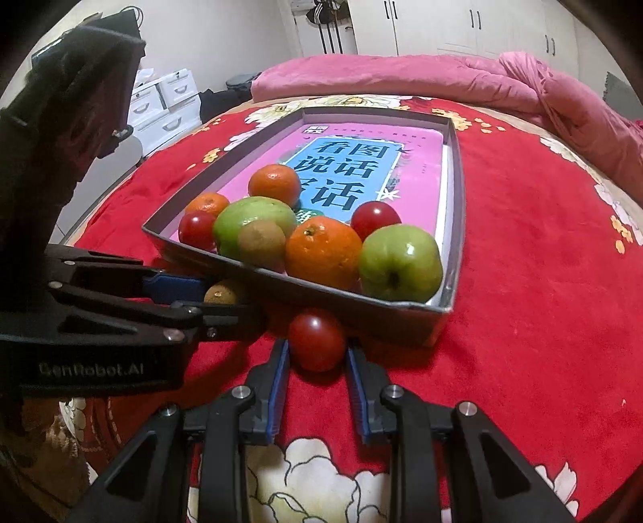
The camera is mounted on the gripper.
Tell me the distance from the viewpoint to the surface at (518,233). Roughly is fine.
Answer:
Approximately 142 millimeters.
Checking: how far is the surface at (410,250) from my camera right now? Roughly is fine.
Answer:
It's 91 millimeters away.
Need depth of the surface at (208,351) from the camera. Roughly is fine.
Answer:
It's roughly 129 millimeters from the lens.
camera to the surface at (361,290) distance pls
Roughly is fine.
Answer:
About 118 millimeters from the camera.
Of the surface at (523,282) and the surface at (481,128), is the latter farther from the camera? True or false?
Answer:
true
